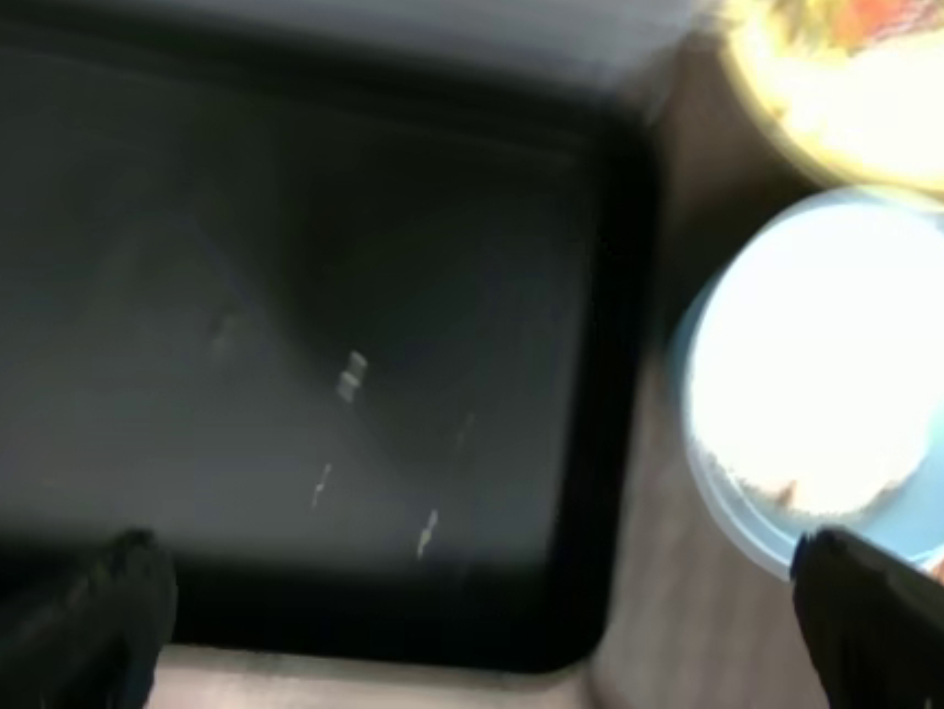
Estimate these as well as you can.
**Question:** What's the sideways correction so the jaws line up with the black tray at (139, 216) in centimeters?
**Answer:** Left: 11.2 cm

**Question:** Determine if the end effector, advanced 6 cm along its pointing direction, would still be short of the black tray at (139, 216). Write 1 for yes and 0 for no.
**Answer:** 1

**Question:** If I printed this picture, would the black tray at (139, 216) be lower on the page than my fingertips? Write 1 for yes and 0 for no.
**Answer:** 0

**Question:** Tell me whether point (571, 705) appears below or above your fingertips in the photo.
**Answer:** Below

